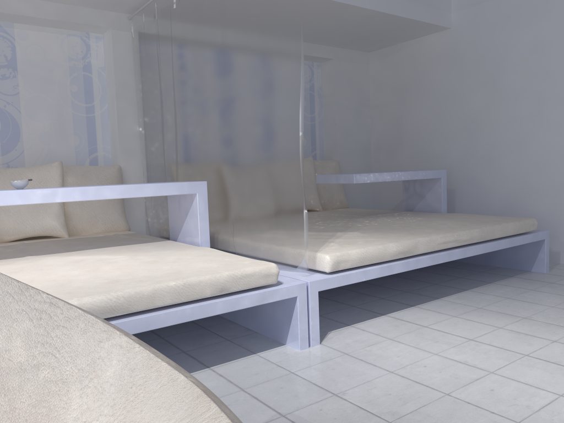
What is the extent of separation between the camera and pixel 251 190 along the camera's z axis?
2.51 m

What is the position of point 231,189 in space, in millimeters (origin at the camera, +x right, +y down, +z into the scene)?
(-269, -119, 2610)

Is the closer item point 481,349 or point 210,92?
point 481,349

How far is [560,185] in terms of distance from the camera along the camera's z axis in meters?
3.72

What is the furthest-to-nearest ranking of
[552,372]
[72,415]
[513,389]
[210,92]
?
[210,92], [552,372], [513,389], [72,415]

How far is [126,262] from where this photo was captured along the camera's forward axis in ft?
7.04

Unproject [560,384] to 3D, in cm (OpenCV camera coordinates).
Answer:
(99, 61, 173)

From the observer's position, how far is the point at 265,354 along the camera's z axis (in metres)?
2.12

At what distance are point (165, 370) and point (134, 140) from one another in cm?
320

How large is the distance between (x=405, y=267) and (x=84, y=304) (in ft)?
5.25

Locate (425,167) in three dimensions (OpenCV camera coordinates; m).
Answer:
(1.38, -0.43, 4.70)

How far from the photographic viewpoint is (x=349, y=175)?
345cm

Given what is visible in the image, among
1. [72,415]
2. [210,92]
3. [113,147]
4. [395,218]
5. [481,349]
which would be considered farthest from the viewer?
[113,147]

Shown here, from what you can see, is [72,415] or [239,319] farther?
[239,319]

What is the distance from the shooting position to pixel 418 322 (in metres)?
2.48

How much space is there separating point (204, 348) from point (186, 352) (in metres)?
0.08

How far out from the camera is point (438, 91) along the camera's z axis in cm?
451

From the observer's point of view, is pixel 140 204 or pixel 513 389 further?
pixel 140 204

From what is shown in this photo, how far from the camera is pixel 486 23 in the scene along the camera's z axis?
4089 millimetres

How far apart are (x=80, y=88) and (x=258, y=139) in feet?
6.42

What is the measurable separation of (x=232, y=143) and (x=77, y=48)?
186 cm

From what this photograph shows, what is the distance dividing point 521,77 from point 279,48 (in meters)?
2.56

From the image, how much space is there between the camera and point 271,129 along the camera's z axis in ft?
7.50
